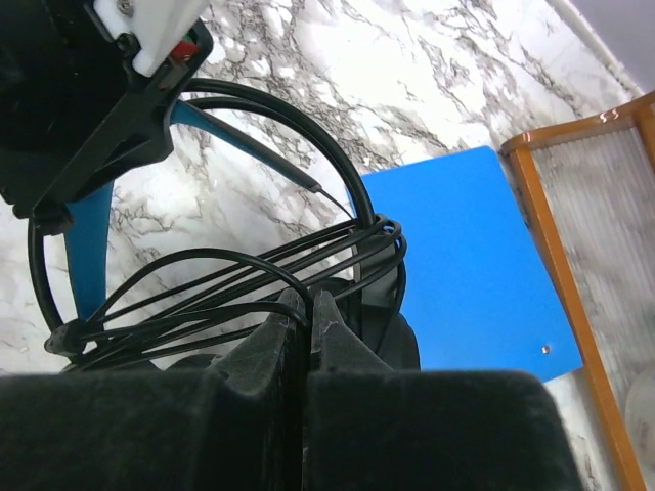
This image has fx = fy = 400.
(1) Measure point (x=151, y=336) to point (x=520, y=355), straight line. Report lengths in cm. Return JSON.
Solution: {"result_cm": 31.0}
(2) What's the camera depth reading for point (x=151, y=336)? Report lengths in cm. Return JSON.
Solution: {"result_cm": 19.3}
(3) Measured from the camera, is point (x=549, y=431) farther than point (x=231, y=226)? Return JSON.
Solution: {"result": false}
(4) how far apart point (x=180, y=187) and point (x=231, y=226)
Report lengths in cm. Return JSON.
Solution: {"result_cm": 5.4}
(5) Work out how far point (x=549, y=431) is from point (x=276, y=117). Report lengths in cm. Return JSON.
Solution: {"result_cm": 18.3}
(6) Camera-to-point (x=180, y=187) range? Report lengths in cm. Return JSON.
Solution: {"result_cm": 34.0}
